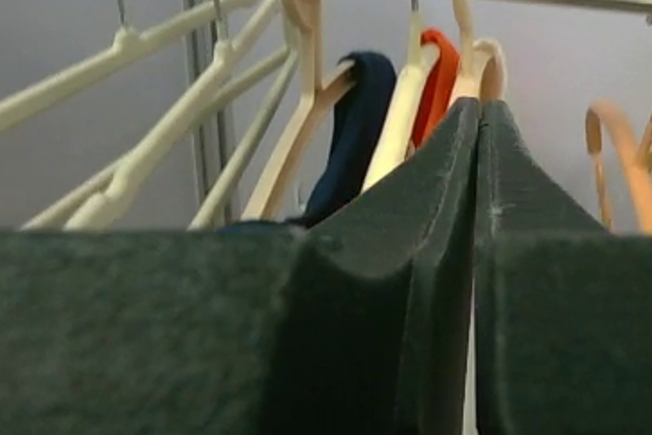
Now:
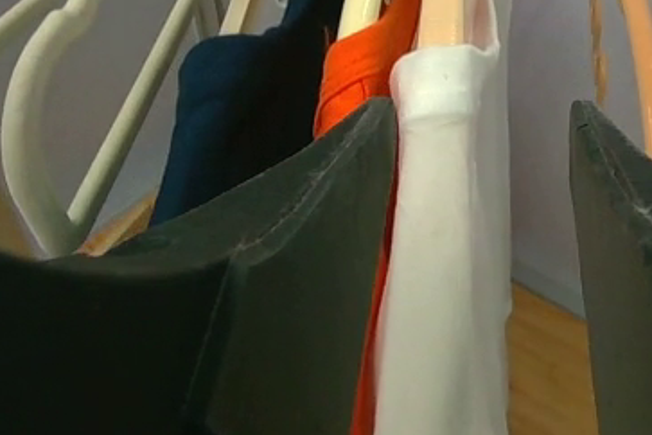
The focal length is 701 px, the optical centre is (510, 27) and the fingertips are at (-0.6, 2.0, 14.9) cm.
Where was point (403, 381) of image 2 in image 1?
out of view
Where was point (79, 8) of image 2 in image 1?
[119, 193]
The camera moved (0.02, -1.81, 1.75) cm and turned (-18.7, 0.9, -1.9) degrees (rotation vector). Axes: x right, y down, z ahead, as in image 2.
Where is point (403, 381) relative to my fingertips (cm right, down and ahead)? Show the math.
In image 1: out of view, so can't triangulate
Depth by eye ~ 17.0 cm
Right of the camera = (x - centre x) * depth / focal length = (403 - 510) * 17.0 / 701 = -2.6 cm
Down from the camera = (y - centre y) * depth / focal length = (381 - 27) * 17.0 / 701 = 8.6 cm
From the fingertips = (right, down, depth) - fingertips = (-2.6, 8.6, 17.0) - (-0.6, 2.0, 14.9) = (-2.0, 6.6, 2.1) cm
If I closed now, would that point be between the fingertips? no
